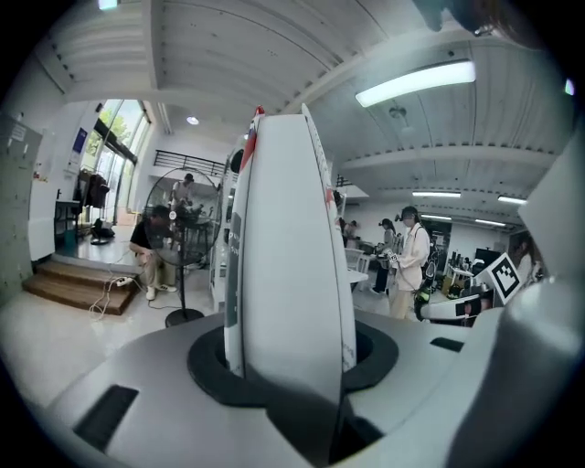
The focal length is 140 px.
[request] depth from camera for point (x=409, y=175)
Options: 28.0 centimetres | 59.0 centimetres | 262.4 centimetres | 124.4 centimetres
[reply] 262.4 centimetres
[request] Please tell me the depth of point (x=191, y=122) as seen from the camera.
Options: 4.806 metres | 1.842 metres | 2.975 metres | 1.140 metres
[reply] 4.806 metres
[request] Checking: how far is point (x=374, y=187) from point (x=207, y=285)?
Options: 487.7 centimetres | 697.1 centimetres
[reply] 487.7 centimetres
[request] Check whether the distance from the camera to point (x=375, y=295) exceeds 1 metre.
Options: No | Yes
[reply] Yes
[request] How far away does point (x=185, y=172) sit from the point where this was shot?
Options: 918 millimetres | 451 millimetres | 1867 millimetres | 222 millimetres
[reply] 918 millimetres
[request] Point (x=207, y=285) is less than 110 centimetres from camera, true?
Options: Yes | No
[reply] No
